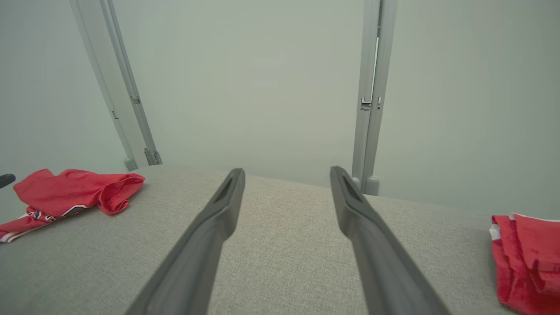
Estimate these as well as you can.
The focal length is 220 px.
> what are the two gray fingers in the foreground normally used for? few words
gripping and picking up objects
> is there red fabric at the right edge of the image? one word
yes
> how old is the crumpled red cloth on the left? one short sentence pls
Can't tell its age from the photo.
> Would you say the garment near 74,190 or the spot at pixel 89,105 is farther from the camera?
the spot at pixel 89,105
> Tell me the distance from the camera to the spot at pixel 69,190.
397 millimetres
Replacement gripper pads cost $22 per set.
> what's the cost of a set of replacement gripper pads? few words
$22 per set
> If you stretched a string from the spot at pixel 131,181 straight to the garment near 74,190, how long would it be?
98 millimetres
